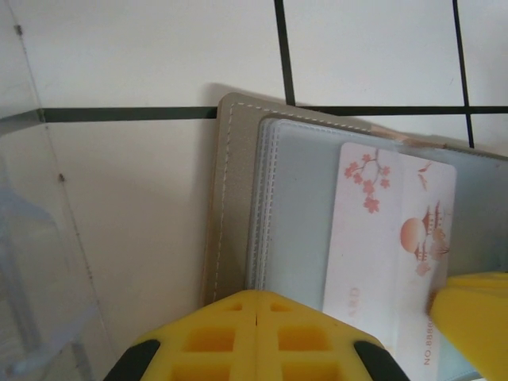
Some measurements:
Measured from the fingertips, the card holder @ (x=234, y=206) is 3.1 cm away.
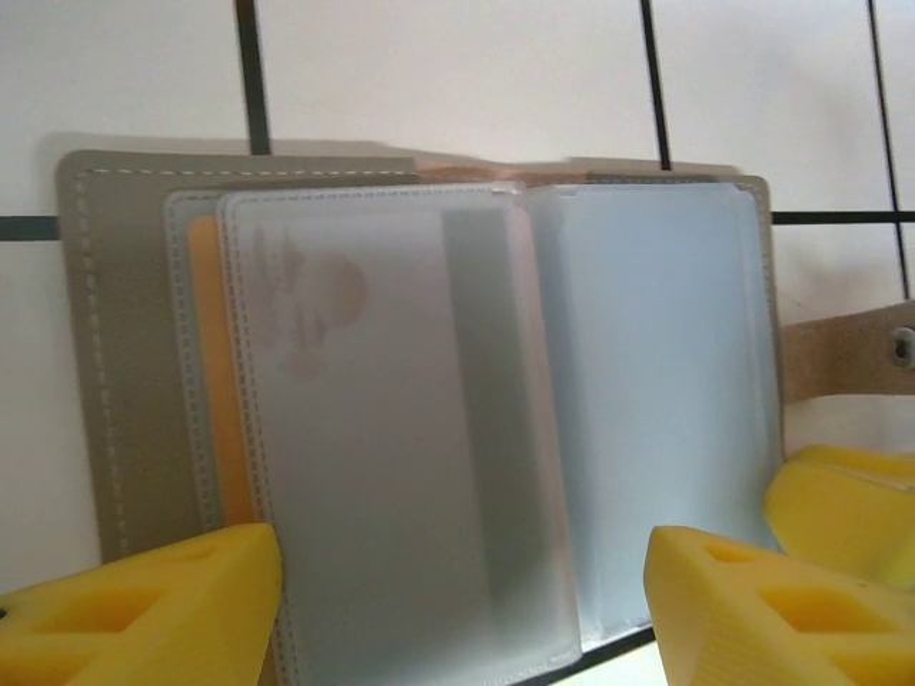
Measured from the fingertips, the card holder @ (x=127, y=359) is 6.3 cm away.
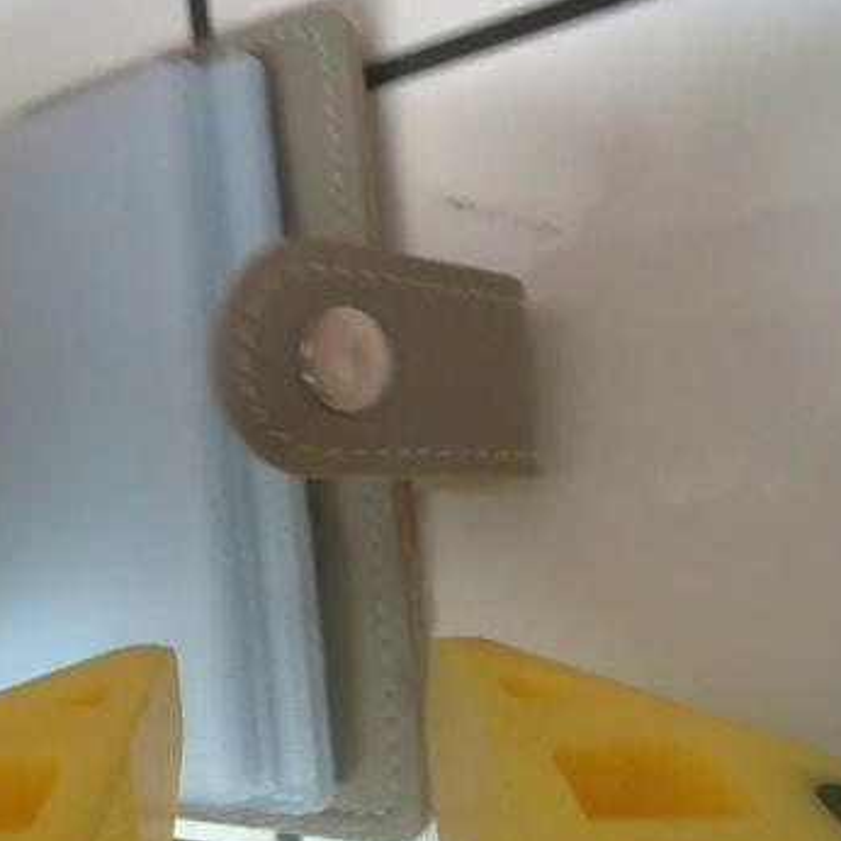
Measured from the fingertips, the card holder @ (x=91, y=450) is 5.2 cm away.
